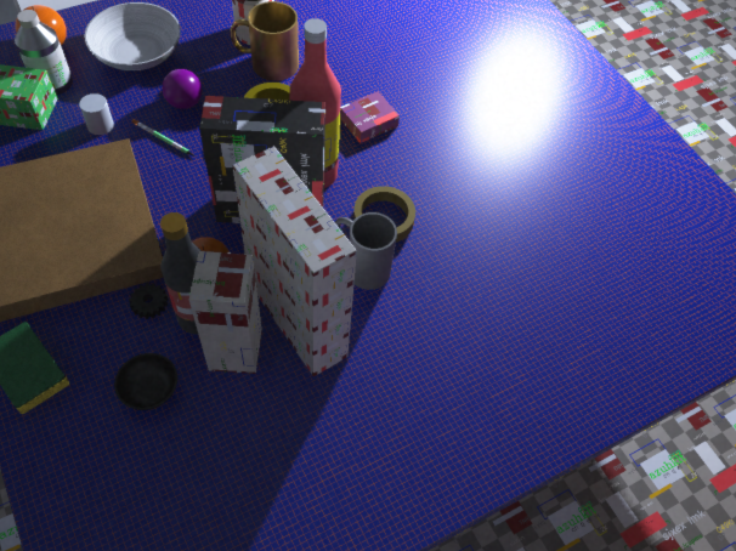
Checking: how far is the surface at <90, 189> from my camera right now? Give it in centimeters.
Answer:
115.5
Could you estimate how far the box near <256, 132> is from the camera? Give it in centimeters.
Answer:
100.8
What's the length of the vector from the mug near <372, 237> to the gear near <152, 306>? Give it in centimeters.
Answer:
33.8
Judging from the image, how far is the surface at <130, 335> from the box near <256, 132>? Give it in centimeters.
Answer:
34.3
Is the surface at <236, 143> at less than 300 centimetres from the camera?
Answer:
yes
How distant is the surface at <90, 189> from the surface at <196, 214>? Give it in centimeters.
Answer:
16.3
